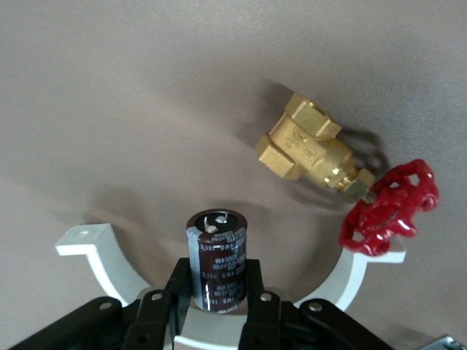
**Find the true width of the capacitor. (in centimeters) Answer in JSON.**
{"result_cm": 2.8}

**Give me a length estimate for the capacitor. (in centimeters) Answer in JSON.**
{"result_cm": 5.3}

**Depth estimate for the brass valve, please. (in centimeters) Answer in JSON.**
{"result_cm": 12.7}

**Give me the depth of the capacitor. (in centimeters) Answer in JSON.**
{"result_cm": 13.4}

